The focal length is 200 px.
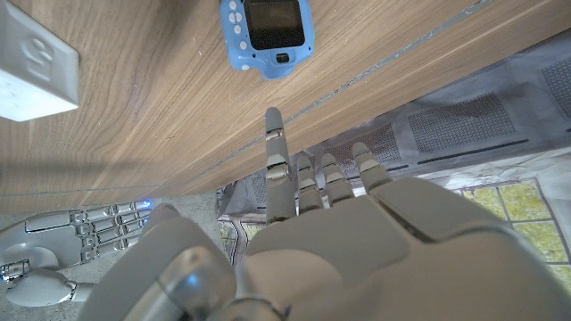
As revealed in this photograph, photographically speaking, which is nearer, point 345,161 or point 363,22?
point 363,22

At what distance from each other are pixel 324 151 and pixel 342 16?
446 millimetres

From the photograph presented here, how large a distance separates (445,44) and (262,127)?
1.135 ft

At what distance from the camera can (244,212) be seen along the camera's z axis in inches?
35.04

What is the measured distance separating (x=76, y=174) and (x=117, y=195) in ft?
0.896

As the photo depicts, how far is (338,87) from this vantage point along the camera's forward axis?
1.191ft

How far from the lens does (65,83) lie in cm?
16.6

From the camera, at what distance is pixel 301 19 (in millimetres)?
174

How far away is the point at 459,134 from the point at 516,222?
183 mm

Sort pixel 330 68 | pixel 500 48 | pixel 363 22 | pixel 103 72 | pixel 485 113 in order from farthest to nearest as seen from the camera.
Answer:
1. pixel 485 113
2. pixel 500 48
3. pixel 330 68
4. pixel 363 22
5. pixel 103 72

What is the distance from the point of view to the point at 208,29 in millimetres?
195

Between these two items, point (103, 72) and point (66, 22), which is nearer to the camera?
point (66, 22)

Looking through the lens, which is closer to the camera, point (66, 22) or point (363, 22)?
point (66, 22)

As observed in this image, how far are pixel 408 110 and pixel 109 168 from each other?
0.730 meters

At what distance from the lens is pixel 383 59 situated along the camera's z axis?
0.314 metres

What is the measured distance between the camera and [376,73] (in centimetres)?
34.9

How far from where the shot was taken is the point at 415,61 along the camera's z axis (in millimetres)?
347

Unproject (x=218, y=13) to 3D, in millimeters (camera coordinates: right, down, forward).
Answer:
(-58, -128, 182)

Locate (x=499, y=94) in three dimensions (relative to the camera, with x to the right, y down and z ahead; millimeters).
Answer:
(475, -142, 433)

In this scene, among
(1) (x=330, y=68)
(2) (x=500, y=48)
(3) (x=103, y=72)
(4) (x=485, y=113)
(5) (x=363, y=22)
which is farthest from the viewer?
(4) (x=485, y=113)

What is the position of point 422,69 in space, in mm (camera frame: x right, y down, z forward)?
(267, -168, 375)

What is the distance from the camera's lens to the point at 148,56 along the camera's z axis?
206 mm

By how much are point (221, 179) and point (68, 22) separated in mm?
716
